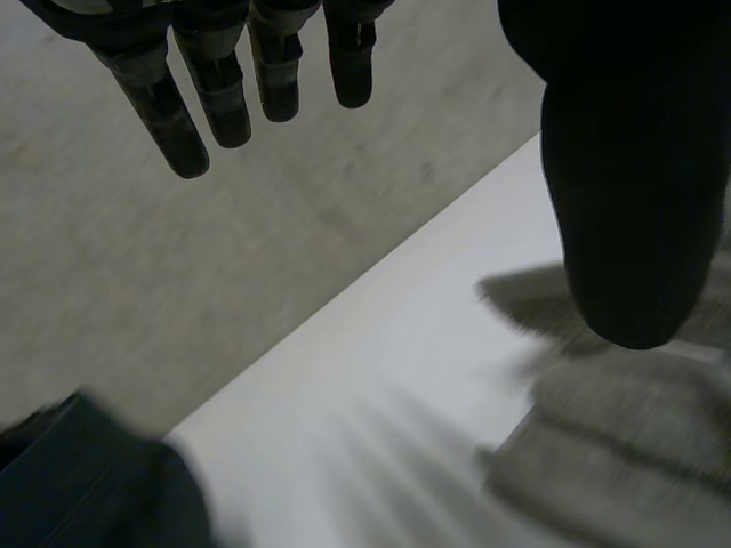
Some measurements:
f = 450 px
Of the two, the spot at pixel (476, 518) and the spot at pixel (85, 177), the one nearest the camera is the spot at pixel (476, 518).
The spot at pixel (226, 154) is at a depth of 633 millimetres.
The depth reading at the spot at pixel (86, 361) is 594 millimetres.
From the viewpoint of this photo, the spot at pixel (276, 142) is 658 millimetres away.
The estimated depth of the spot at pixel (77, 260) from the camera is 577 millimetres.
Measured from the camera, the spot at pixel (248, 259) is 662 millimetres away.
